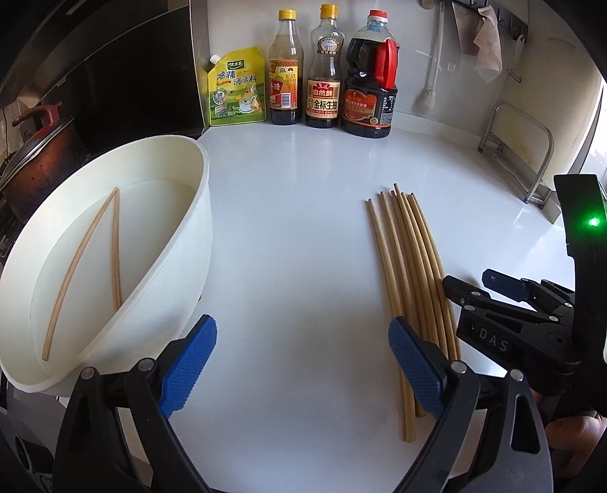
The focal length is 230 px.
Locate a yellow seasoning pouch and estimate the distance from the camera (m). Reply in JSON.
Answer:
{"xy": [236, 88], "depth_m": 0.379}

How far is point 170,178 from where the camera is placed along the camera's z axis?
237 mm

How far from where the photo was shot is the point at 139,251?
6.73 inches

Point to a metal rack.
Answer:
(519,151)

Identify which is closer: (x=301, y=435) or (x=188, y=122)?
(x=301, y=435)

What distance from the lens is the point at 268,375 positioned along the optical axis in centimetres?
13.9

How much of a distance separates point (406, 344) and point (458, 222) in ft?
0.746

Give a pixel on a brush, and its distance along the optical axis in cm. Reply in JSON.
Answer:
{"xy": [428, 98], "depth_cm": 36.7}

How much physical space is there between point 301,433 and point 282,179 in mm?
265

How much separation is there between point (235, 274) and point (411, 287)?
15.0 cm

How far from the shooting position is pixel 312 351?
151 millimetres

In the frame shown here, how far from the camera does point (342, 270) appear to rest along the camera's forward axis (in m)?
0.195

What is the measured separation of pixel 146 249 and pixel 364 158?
0.314 meters

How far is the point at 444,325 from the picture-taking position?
0.511 ft

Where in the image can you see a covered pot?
(35, 156)

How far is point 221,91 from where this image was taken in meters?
0.375

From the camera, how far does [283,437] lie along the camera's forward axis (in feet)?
0.366

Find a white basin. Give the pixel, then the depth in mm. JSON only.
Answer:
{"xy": [190, 243], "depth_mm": 120}

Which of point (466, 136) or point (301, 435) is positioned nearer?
point (301, 435)

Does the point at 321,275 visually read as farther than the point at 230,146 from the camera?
No

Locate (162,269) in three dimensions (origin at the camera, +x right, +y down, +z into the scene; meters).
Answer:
(-0.067, 0.007, 0.096)

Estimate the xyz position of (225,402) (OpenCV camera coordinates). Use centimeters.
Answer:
(-5.1, 9.7, 12.4)
